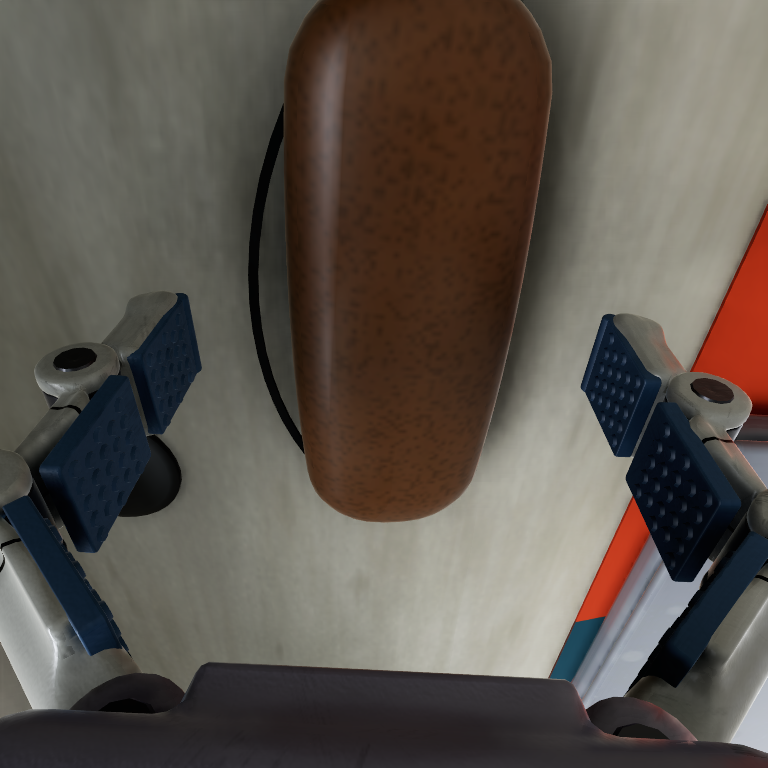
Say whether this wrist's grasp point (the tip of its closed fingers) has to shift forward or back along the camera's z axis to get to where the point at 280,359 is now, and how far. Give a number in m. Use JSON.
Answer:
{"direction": "forward", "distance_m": 0.052}

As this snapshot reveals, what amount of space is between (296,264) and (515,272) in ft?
0.17

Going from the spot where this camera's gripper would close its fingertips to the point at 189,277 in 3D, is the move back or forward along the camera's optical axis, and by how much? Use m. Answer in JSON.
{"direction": "forward", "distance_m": 0.034}

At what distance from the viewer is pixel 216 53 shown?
136mm

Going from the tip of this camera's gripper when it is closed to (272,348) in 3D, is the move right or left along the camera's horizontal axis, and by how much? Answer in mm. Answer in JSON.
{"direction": "left", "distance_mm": 40}

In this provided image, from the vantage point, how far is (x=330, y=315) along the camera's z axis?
13.5cm

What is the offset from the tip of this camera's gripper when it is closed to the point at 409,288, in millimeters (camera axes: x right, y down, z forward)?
(4, -13, -10)

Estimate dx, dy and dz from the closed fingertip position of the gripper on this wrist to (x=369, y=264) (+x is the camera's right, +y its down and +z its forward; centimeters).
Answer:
(-0.6, -1.8, -1.4)

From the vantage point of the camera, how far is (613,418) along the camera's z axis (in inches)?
5.02

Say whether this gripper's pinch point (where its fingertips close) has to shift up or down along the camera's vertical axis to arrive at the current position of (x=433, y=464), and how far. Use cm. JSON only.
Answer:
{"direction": "down", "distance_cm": 3.4}

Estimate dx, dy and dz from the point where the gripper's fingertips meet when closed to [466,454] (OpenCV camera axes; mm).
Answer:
(23, 31, 31)

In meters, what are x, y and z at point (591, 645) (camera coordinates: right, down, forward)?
(0.107, 0.135, 0.287)

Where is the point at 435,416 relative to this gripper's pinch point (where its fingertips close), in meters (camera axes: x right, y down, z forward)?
(0.012, 0.019, 0.016)

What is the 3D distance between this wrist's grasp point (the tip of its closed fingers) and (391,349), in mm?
1

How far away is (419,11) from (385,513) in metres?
0.14

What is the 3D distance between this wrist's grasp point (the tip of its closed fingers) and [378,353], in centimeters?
0.4

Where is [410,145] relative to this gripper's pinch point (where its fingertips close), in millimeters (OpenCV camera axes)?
(3, -38, -28)

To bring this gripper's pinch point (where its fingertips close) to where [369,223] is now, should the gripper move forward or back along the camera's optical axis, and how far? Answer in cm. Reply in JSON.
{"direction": "back", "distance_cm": 1.9}

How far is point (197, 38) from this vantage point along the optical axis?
135 mm
